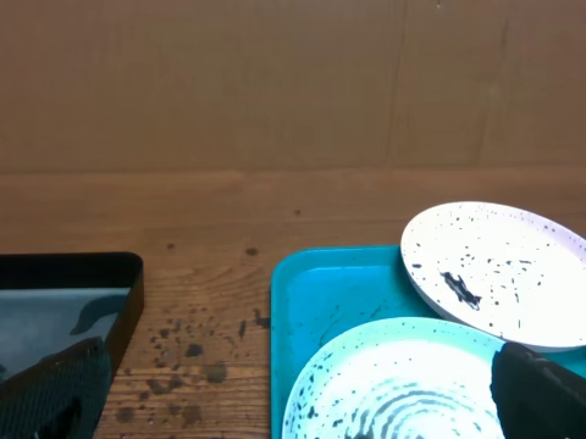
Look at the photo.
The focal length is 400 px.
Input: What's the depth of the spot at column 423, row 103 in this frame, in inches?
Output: Maybe 22.8 inches.
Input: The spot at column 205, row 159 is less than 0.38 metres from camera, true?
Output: No.
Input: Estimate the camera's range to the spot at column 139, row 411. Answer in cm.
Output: Close to 26.4 centimetres.
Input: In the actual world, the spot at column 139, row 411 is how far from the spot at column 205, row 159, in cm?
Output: Around 41.6 centimetres.
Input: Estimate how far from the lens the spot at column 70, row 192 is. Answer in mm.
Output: Depth: 558 millimetres.
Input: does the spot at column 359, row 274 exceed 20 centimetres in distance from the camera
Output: Yes.
